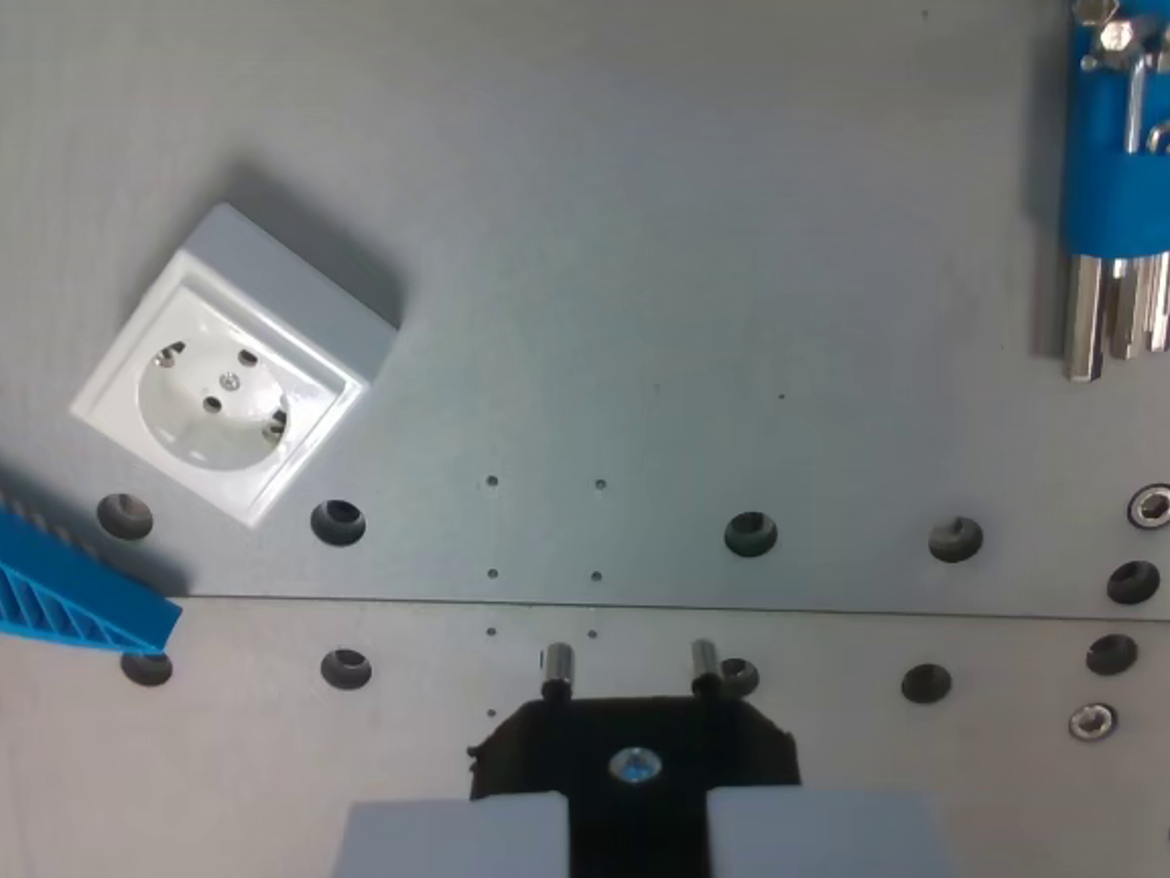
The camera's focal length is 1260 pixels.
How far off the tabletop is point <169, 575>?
0 centimetres
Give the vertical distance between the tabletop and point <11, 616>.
3 centimetres
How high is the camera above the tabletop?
36 centimetres
